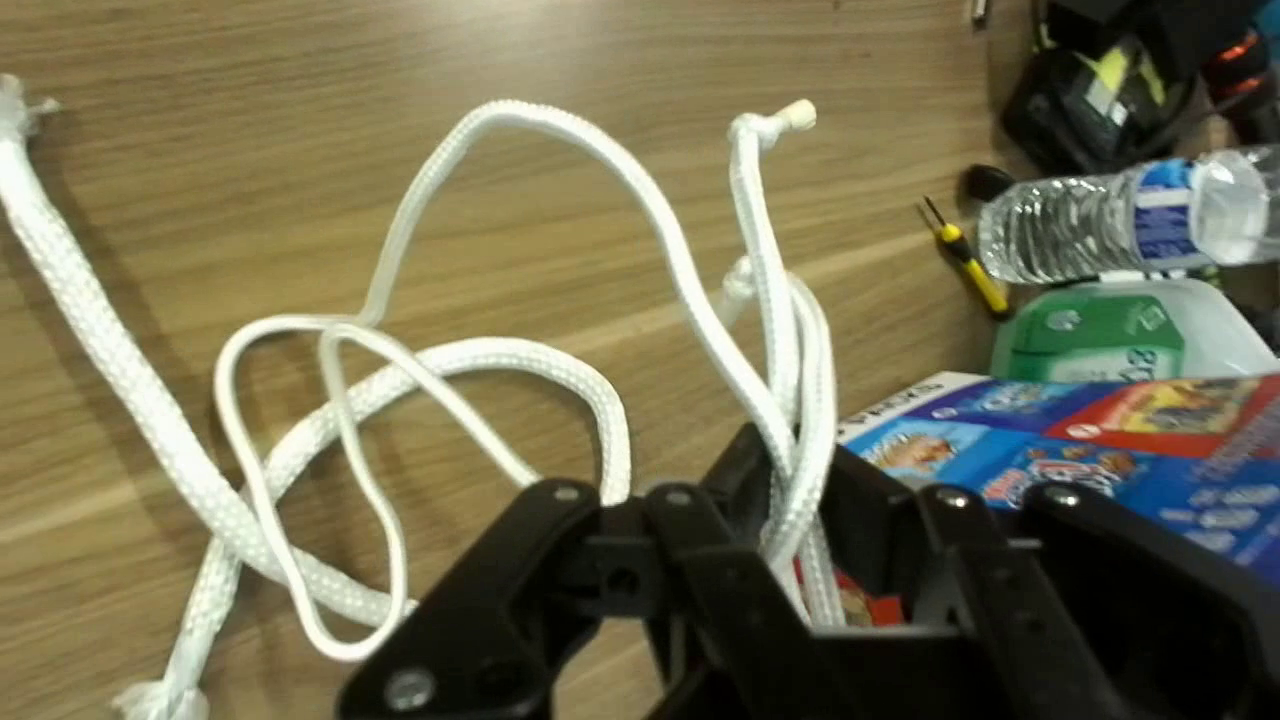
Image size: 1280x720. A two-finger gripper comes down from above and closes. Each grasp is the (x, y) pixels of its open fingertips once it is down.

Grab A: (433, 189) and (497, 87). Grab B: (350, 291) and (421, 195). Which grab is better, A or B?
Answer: A

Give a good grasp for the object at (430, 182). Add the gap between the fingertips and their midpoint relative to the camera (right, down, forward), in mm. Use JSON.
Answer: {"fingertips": [[436, 124], [487, 161]], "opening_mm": 24, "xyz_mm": [-71, -88, 291]}

